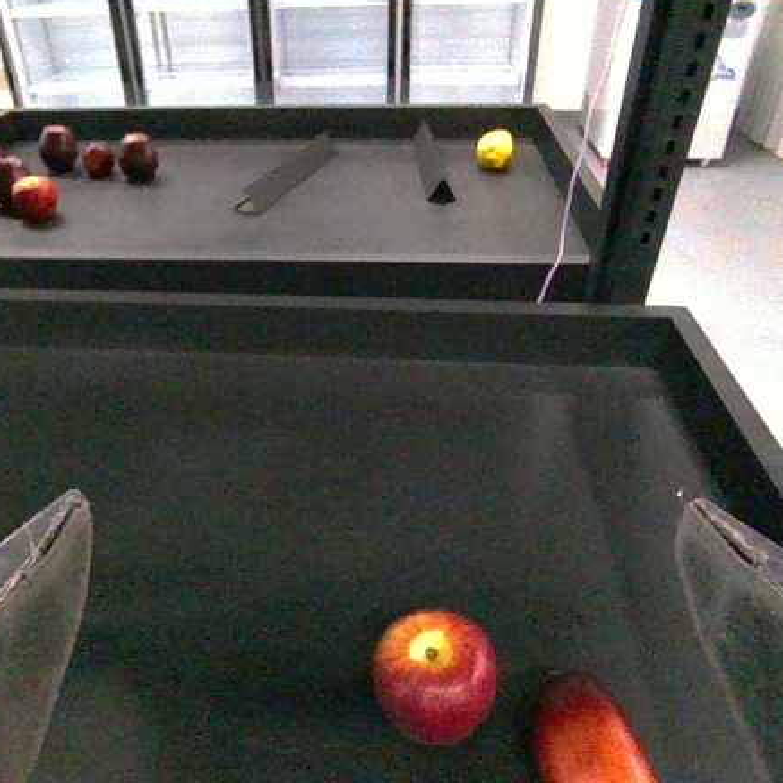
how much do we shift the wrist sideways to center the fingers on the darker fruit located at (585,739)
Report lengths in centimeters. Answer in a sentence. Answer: The lateral offset of the darker fruit located at (585,739) from the gripper fingertips is 14.9 cm to the right.
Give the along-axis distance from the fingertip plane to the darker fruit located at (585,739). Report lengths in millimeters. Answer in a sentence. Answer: Looking down the gripper's axis, the fingertips are behind the darker fruit located at (585,739) by 181 mm.
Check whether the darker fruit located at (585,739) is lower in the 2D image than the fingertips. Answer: Yes.
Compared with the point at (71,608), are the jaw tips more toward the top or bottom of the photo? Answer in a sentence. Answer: The jaw tips are closer to the top edge than the point at (71,608).
